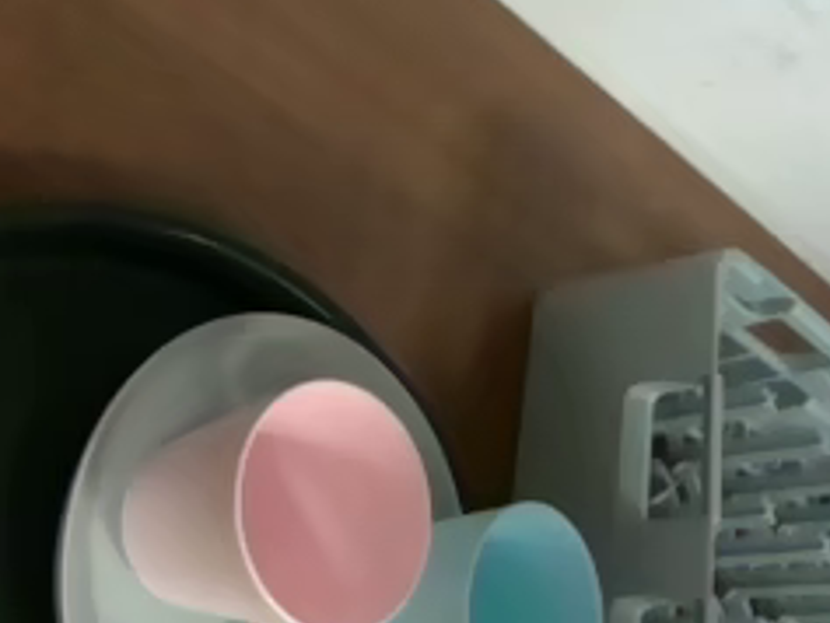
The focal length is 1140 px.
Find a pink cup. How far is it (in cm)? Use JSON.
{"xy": [278, 505], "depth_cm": 34.3}
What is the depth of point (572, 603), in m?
0.413
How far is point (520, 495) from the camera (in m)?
0.544
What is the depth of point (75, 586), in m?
0.375
